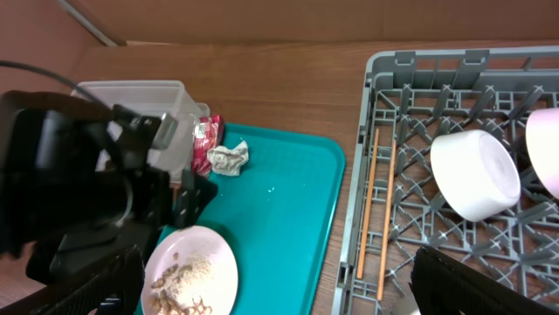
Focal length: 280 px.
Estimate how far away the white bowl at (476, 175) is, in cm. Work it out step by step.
Physical size ≈ 10.4 cm
Edges: (457, 133), (494, 215)
Size in pixels = √((494 − 457)² + (215 − 133)²) = 90 px
Distance from the camera = focal length × physical size ÷ size in pixels = 280 × 10.4 ÷ 90 = 32.4 cm
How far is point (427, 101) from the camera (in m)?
0.483
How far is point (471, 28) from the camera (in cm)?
49.5
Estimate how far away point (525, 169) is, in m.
0.393
